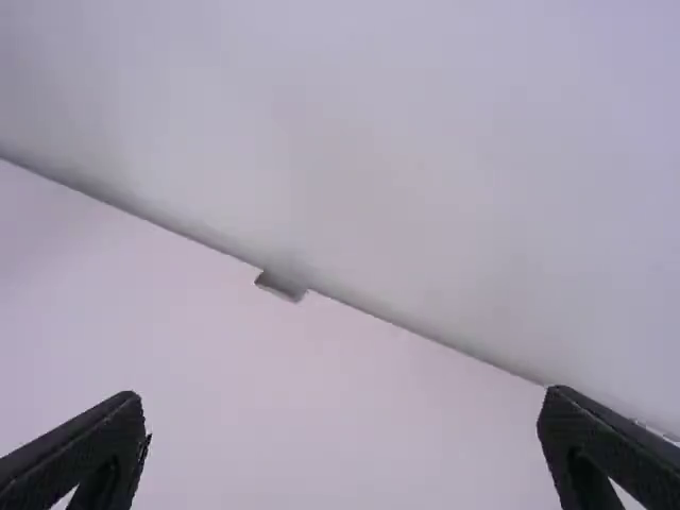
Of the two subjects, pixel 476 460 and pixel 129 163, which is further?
pixel 129 163

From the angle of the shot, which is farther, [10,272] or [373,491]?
[10,272]

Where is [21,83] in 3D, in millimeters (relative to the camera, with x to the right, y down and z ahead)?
(-434, -240, 560)

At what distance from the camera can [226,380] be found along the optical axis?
0.431 m

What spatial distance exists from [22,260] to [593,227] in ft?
2.067

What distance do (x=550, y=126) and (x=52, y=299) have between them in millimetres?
539

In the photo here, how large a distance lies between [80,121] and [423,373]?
0.558 m

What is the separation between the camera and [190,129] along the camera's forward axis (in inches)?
19.74

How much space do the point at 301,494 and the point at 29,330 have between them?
32.4 cm

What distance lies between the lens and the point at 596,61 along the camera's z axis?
1.048 feet

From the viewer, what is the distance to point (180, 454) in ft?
1.212

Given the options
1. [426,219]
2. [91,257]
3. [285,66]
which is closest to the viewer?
[285,66]

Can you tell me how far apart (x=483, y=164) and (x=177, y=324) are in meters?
0.368

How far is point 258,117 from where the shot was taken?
45.8 centimetres

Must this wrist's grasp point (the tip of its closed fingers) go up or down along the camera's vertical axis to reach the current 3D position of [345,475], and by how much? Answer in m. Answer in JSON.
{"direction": "down", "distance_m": 0.164}

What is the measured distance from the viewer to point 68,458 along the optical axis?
0.070m

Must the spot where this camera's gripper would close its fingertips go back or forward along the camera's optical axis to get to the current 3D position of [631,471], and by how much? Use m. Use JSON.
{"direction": "back", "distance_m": 0.029}

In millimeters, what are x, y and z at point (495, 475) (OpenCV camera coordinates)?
(153, 214, 410)

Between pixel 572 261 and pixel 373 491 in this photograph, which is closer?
pixel 373 491

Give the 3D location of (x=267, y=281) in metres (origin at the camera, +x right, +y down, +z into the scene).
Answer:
(-0.097, 0.028, 0.548)

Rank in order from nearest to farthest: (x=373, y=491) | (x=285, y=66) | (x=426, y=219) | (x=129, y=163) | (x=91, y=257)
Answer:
(x=373, y=491)
(x=285, y=66)
(x=426, y=219)
(x=91, y=257)
(x=129, y=163)

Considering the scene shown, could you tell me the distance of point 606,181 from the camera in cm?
36.6

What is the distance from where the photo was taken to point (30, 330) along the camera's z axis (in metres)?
0.429

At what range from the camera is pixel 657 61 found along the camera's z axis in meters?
0.306

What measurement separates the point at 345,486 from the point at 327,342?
0.160 metres

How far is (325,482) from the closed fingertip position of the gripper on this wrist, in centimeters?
32.7

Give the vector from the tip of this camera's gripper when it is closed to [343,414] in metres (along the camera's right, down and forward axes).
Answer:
(0.002, 0.124, 0.333)
